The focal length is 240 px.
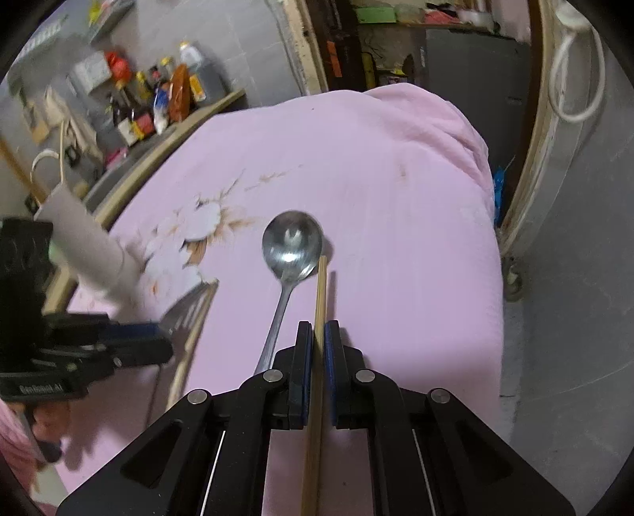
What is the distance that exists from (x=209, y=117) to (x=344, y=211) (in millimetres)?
589

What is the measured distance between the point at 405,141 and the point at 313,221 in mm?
144

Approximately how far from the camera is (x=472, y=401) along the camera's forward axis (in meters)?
0.087

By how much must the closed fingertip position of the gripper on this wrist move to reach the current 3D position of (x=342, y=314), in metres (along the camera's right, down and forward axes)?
(0.014, -0.009, 0.004)

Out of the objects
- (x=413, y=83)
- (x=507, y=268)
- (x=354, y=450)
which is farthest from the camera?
(x=413, y=83)

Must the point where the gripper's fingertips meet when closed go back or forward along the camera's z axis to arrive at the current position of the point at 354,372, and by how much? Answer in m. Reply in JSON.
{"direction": "back", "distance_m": 0.047}

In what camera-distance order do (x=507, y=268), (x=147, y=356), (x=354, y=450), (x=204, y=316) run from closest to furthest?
(x=354, y=450) < (x=147, y=356) < (x=204, y=316) < (x=507, y=268)

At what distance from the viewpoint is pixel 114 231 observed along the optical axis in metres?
0.286

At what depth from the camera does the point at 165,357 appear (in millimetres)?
127

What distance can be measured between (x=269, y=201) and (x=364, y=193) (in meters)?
0.085

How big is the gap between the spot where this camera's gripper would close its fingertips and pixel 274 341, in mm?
26

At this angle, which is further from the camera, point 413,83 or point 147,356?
point 413,83

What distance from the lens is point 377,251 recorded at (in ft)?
0.496

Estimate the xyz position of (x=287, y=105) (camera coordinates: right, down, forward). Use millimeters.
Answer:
(-46, -266, 342)

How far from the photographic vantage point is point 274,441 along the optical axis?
0.327 ft

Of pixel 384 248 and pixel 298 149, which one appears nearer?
pixel 384 248

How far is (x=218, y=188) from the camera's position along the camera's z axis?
9.68 inches

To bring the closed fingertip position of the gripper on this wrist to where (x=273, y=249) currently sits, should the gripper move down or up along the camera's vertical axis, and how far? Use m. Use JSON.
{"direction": "up", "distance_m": 0.046}

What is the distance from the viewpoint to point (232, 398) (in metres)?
0.071

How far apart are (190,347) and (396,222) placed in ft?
0.552

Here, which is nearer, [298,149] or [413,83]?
[298,149]

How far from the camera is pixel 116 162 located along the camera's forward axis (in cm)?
61.7

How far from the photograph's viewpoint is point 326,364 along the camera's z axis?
96mm

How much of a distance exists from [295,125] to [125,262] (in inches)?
10.35

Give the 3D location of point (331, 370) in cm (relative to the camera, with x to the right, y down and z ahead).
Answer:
(0.6, 3.9, 8.5)

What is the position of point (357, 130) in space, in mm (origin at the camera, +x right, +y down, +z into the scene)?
(48, -151, 242)

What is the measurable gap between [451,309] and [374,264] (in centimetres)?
5.4
